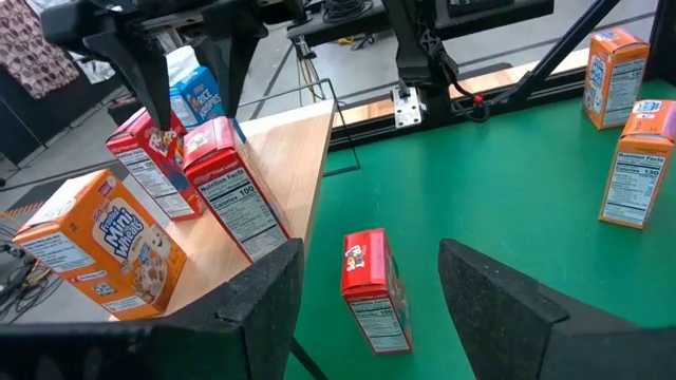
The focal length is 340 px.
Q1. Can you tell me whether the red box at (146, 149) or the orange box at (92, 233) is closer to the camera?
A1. the orange box

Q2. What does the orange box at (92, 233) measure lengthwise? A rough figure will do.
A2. 13 centimetres

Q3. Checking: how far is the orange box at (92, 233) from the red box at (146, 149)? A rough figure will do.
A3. 12 centimetres

